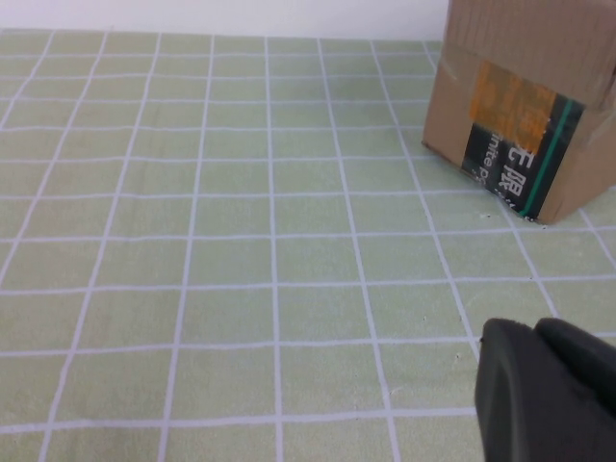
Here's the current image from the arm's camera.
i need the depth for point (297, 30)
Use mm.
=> Its depth is about 577 mm.
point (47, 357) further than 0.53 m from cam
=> no
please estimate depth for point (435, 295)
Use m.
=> I'd estimate 0.327 m.
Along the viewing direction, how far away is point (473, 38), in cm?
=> Roughly 34.6 cm.
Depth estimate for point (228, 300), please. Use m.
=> Maybe 0.329 m.
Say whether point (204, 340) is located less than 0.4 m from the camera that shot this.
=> yes
